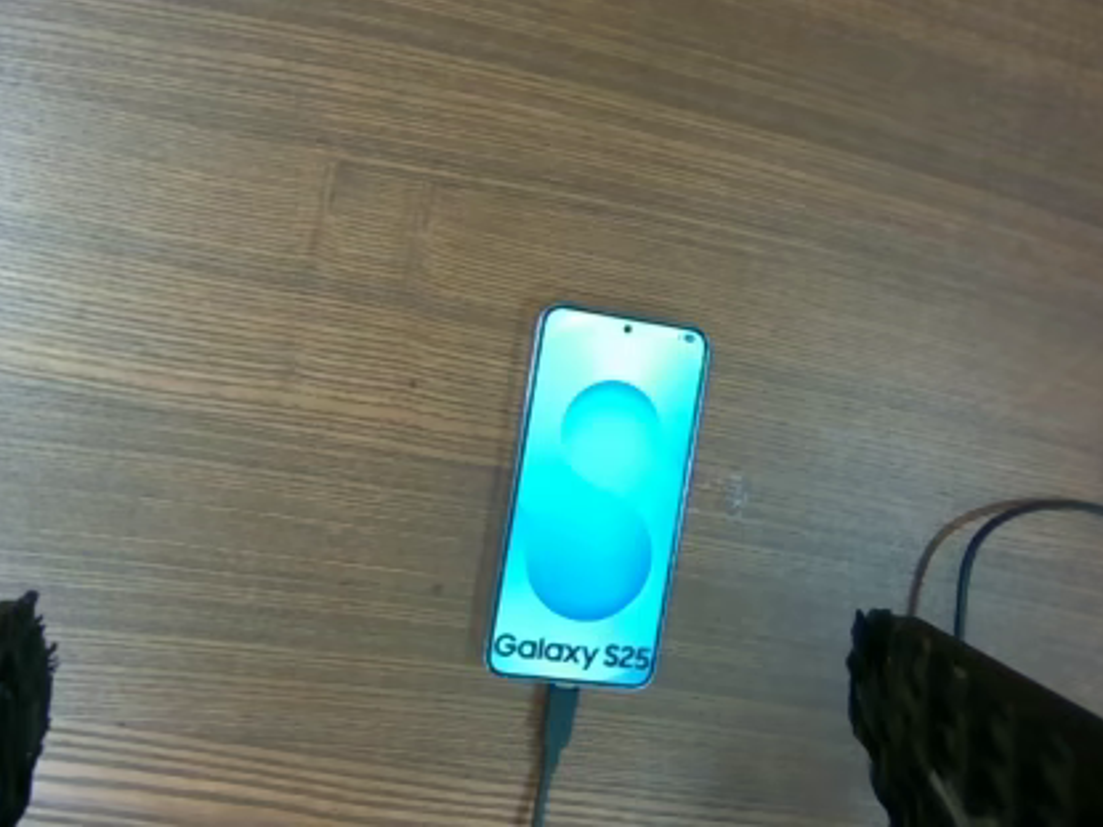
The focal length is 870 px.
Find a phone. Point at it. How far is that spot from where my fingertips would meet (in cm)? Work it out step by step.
Where the fingertips would meet: pixel (458, 656), depth ≈ 9.5 cm
Phone: pixel (615, 362), depth ≈ 33.8 cm
Ahead = object depth - fingertip depth = 33.8 - 9.5 = 24.3 cm
Right of the fingertips ≈ 5.9 cm
Down from the fingertips ≈ -2.9 cm
Total distance = √(ahead² + right² + down²) = √(24.3² + 5.9² + (-2.9)²) = 25.2 cm
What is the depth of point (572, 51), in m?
0.341
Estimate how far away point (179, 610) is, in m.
0.318
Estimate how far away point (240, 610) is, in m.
0.323
